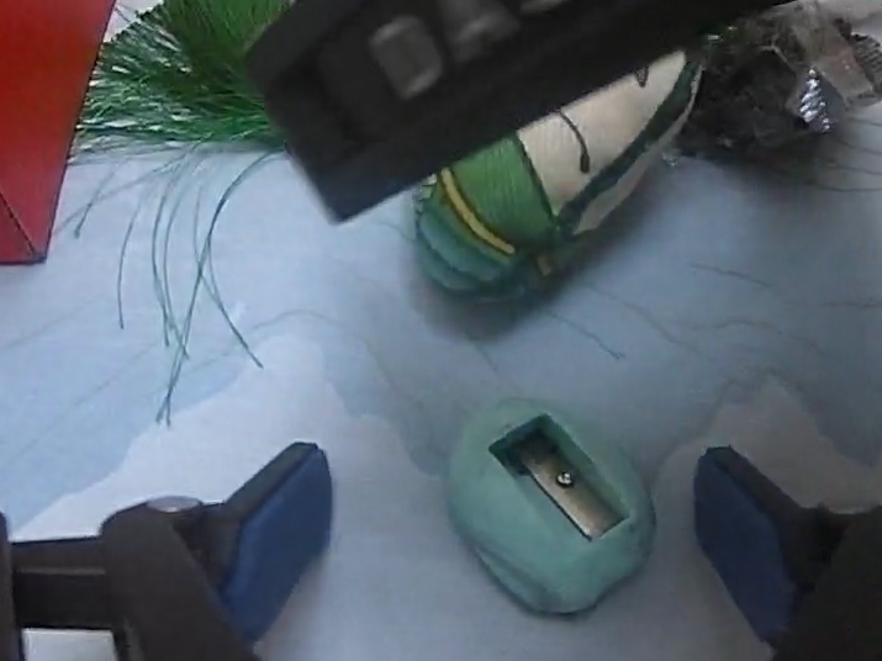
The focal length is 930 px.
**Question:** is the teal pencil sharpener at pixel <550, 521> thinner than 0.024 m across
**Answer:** no

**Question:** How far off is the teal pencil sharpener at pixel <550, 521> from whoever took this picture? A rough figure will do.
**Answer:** The camera is 0.15 m from the teal pencil sharpener at pixel <550, 521>.

